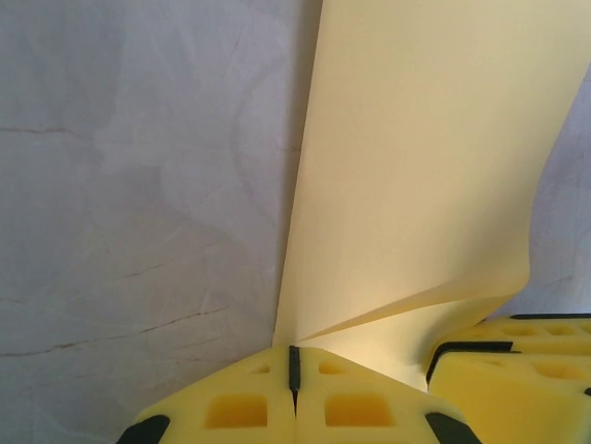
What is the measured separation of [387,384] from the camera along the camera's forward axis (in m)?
0.072

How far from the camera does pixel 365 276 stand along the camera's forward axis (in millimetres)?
100

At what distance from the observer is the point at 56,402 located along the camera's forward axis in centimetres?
6.7

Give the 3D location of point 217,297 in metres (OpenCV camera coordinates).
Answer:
(-0.015, 0.015, 0.079)

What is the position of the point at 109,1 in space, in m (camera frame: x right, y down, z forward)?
(-0.025, -0.030, 0.054)

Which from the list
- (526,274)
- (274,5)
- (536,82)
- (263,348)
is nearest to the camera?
(274,5)

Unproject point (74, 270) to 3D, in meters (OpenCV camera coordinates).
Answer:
(-0.034, 0.008, 0.063)

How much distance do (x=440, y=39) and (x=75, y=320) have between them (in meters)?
0.091

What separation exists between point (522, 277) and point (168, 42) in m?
0.143

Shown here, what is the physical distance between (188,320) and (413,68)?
0.070 m

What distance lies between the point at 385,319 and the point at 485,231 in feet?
0.144

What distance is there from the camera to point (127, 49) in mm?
57

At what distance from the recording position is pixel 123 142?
61 mm

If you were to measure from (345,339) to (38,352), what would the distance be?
67 mm

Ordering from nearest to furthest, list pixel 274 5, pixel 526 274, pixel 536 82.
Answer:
pixel 274 5, pixel 536 82, pixel 526 274

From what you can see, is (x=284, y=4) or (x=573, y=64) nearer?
(x=284, y=4)

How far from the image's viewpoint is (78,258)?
62 millimetres

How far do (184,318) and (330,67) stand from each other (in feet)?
0.179

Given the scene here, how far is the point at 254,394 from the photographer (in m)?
0.070

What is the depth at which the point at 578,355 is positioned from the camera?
109 millimetres

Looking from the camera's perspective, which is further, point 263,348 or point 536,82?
point 536,82

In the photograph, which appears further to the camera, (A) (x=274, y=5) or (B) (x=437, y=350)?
(B) (x=437, y=350)

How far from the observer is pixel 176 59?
0.200ft
